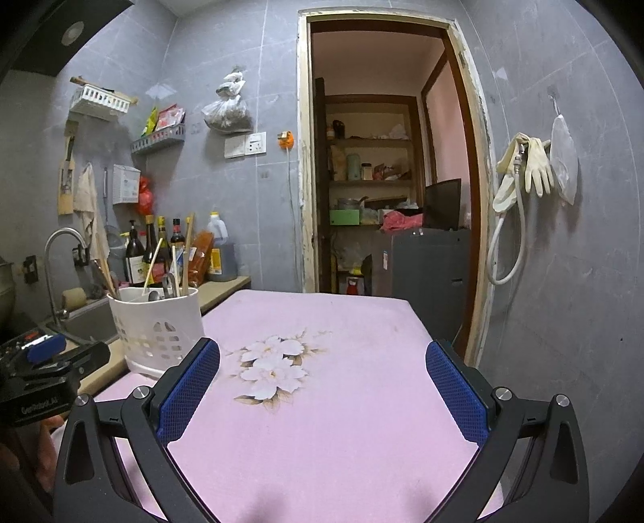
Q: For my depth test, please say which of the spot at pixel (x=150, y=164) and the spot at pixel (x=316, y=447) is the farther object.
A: The spot at pixel (x=150, y=164).
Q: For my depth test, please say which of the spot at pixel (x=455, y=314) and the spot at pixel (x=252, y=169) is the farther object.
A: The spot at pixel (x=455, y=314).
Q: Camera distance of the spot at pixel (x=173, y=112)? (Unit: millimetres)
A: 769 mm.
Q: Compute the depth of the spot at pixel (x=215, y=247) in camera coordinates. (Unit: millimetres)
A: 819 mm.
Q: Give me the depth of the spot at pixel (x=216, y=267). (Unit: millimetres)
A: 830 mm.
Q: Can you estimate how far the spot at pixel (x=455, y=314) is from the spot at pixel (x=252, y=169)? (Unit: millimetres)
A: 1277 mm.
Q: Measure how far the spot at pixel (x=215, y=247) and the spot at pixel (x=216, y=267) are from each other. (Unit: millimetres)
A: 73 mm.
